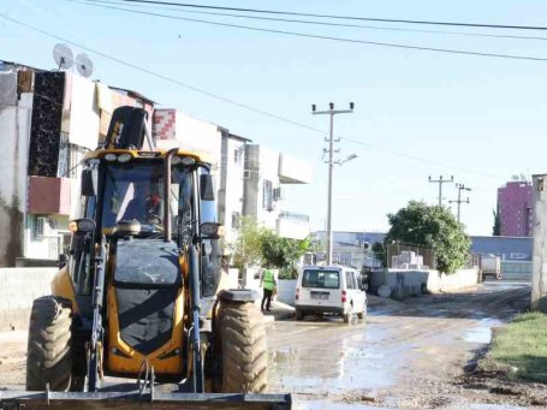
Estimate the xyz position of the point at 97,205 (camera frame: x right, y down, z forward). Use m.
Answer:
(-1.80, 0.00, 9.74)

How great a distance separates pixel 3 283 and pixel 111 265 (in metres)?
13.3

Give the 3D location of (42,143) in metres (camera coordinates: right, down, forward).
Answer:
(-7.72, -2.07, 31.77)

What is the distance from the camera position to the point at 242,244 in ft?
135

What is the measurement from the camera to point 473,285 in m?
76.1

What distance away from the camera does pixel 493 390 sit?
15.3 m

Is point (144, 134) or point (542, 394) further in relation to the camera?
point (542, 394)

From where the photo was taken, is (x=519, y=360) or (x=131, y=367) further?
(x=519, y=360)

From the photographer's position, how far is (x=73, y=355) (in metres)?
9.10

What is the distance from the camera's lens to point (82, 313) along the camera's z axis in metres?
9.40

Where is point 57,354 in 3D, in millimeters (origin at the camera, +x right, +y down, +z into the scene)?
(-1969, 1357, 8572)

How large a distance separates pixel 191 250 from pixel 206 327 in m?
0.86

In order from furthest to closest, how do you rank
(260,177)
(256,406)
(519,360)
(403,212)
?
(403,212) > (260,177) > (519,360) > (256,406)

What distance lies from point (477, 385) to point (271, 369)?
144 inches

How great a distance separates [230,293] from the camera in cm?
908

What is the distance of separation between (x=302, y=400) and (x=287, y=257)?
1210 inches

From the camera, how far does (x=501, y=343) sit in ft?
74.5

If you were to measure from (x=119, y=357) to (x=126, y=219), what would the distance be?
5.43ft

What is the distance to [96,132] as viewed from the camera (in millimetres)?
34501

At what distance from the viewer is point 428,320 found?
34019 millimetres

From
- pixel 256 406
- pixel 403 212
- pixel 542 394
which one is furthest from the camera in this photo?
pixel 403 212

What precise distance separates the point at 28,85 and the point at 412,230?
1659 inches
